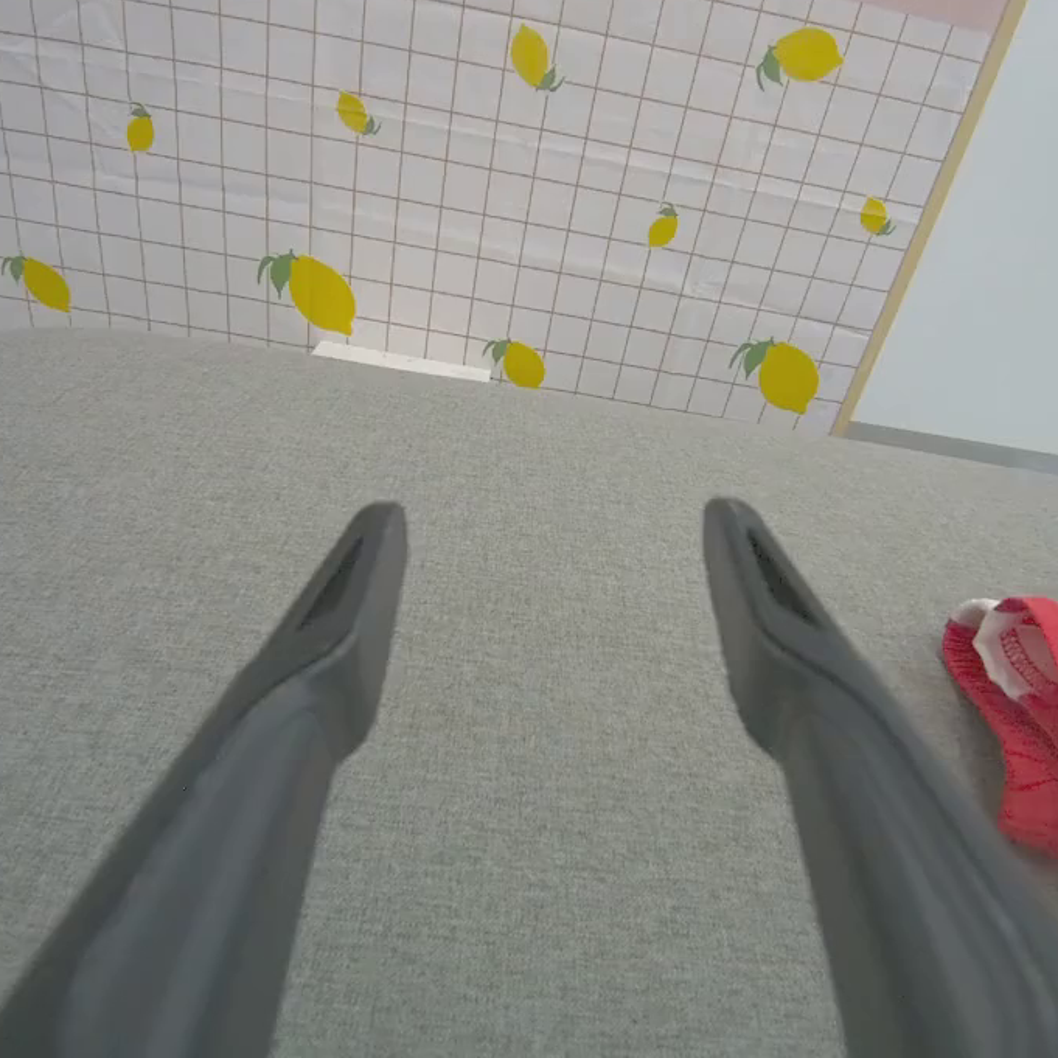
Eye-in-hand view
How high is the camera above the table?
The camera is at 7.5 inches.

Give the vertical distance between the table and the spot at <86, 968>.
It's 5.1 inches up.

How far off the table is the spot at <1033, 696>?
Its height is 1.0 inches.

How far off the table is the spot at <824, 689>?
Its height is 5.3 inches.

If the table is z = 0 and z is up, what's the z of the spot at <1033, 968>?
Its height is 5.5 inches.

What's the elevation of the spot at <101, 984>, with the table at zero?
Its height is 5.1 inches.

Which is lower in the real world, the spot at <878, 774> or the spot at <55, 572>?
It's the spot at <55, 572>.

